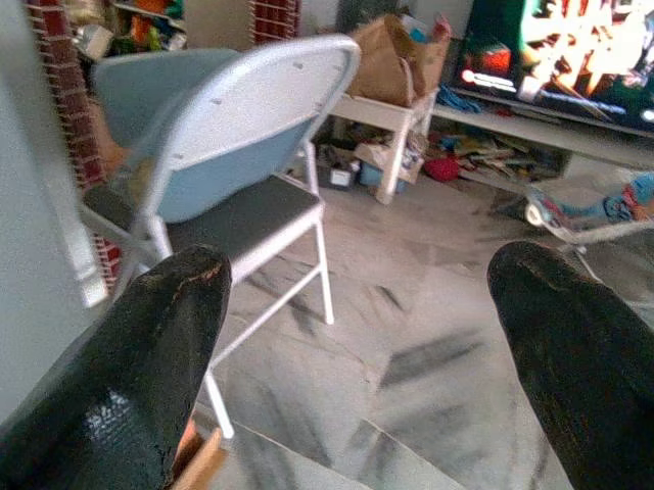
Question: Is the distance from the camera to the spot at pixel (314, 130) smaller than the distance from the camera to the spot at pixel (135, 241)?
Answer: no

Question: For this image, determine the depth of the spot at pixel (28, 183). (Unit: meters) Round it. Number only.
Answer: 0.45

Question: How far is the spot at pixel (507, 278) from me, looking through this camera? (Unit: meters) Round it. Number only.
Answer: 0.09

